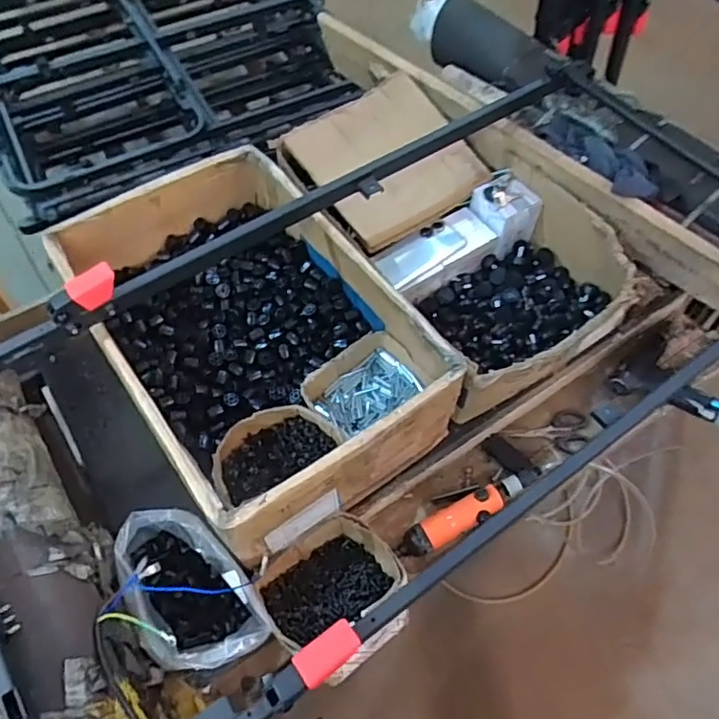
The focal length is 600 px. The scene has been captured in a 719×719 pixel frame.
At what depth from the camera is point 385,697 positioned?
1270 mm

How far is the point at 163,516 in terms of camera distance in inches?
27.52

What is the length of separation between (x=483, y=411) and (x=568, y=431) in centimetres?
14.7

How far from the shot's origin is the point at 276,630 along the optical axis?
2.226ft

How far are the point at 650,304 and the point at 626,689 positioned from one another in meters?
0.855

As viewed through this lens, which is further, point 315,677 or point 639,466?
point 639,466

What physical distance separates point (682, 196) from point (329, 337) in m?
0.593

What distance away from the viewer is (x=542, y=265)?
101.9 centimetres

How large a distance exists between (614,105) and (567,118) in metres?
0.076

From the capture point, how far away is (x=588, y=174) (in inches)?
36.47

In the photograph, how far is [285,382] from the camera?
889mm

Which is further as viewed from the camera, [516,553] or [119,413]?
[516,553]

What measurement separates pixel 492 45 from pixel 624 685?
1.334 metres

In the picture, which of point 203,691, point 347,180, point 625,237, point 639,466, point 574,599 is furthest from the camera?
point 639,466

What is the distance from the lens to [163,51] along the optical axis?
1.755m

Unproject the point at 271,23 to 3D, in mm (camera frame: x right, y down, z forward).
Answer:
(-307, -1167, 2098)

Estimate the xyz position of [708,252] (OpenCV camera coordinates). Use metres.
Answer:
(0.487, -0.149, 0.844)

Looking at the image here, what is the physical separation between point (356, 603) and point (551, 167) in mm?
717

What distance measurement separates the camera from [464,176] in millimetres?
1013

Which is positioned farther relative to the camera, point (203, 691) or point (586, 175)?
point (586, 175)

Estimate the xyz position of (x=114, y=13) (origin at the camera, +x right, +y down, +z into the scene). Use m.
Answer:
(-0.855, -1.205, 2.107)

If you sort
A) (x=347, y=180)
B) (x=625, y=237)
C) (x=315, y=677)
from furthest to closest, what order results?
(x=625, y=237) > (x=347, y=180) > (x=315, y=677)

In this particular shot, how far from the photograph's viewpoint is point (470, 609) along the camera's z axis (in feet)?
4.525
